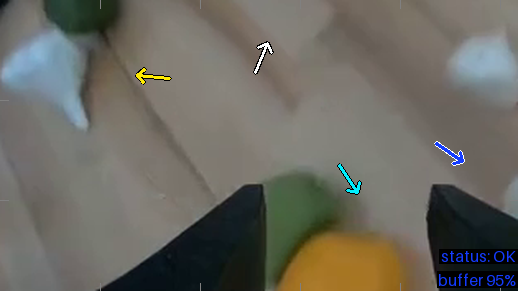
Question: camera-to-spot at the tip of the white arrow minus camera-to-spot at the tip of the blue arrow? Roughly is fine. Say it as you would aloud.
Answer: eight centimetres

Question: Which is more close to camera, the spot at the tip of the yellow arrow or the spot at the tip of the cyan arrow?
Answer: the spot at the tip of the cyan arrow

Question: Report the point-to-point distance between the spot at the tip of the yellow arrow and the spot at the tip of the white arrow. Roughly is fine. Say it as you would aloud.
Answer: eleven centimetres

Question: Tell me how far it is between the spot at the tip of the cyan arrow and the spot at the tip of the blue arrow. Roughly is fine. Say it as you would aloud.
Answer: six centimetres

